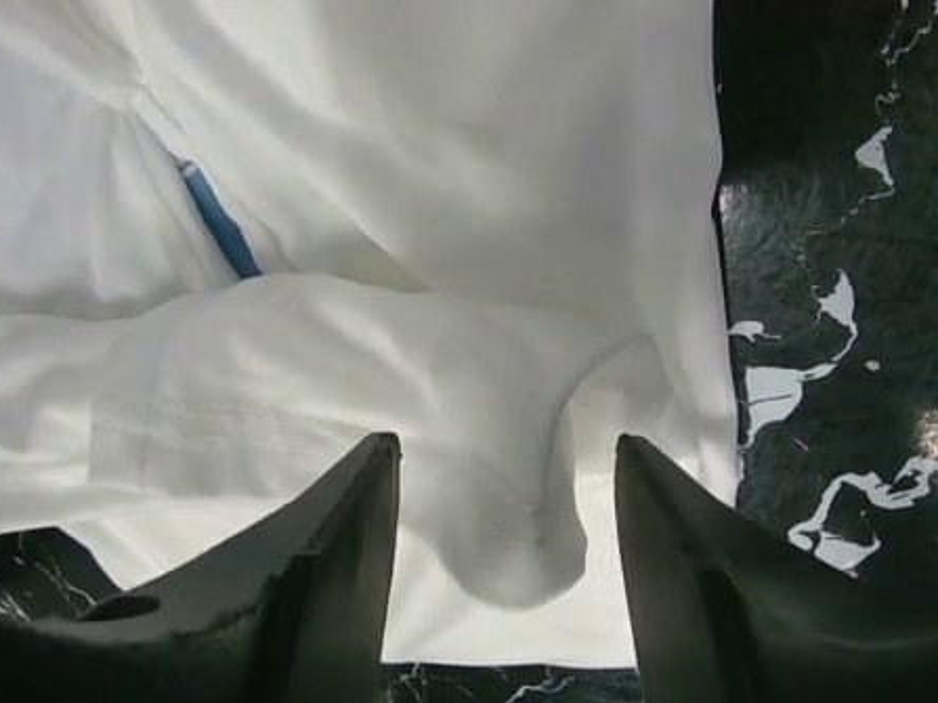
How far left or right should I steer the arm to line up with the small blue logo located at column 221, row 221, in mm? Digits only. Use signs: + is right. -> -64
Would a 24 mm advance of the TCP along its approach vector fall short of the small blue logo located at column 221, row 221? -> Yes
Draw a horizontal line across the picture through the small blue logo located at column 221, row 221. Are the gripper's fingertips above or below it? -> Below
